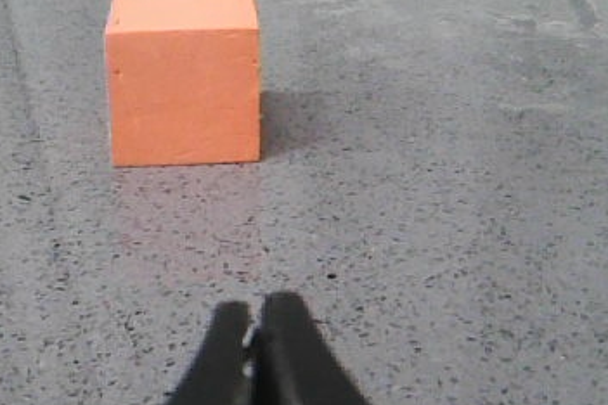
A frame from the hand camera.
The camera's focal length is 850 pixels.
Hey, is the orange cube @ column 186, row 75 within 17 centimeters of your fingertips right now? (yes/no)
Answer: No.
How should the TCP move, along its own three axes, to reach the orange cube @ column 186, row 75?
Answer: Left by 3.2 centimeters, down by 2.7 centimeters and forward by 22.5 centimeters.
